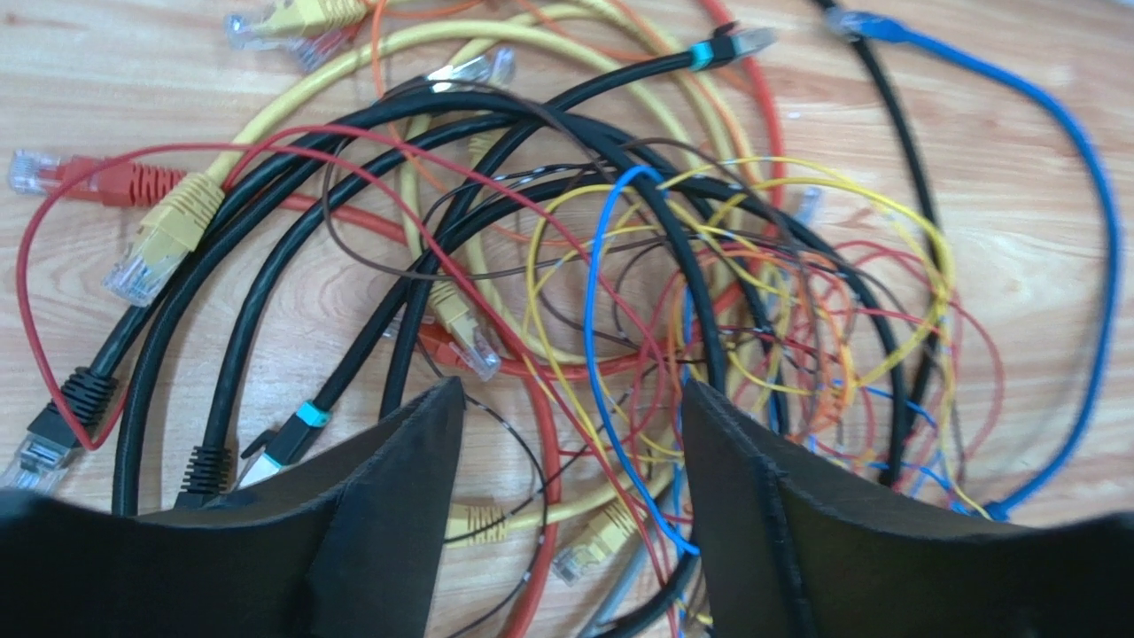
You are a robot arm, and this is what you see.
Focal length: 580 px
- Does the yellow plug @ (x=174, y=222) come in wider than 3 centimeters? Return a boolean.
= False
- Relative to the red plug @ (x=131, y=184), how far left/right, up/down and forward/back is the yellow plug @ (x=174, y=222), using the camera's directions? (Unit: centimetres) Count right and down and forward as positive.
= (+2, +1, -1)
